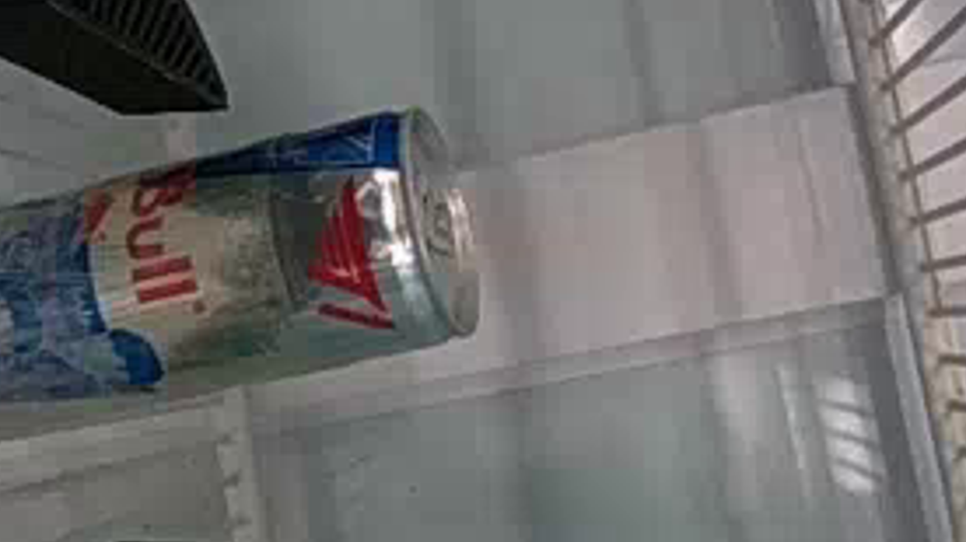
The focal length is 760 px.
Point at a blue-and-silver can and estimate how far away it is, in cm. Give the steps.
Position in the image: (264, 264)
Edges: (139, 175), (193, 396)
Apparent size = √((193 - 139)² + (396 - 175)²) = 228 px
Actual size ≈ 4.9 cm
Distance = focal length × actual size / apparent size = 760 × 4.9 / 228 = 16.3 cm
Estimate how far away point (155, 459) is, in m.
0.281
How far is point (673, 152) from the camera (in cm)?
30.0
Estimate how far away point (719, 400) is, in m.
0.314
